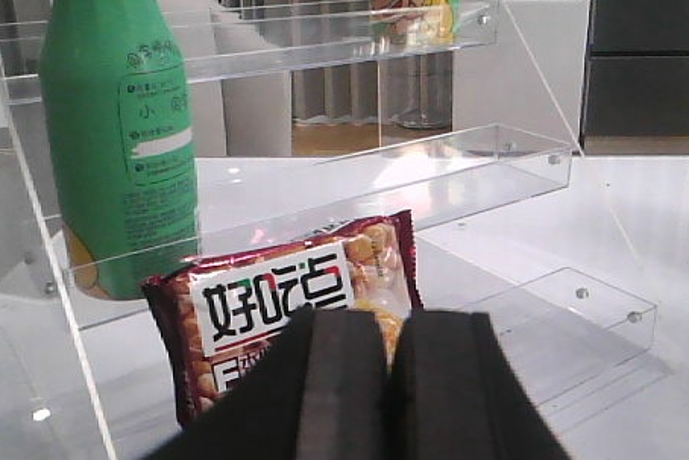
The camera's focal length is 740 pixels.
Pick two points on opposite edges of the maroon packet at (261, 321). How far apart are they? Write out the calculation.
Real size: about 13.3 cm
Opposite edges: (166, 348), (415, 280)
Size in pixels = sqrt((415 - 166)^2 + (348 - 280)^2) = 258 px
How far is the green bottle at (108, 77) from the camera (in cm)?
32.1
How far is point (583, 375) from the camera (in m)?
0.480
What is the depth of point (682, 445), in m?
0.415
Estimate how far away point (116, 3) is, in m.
0.331
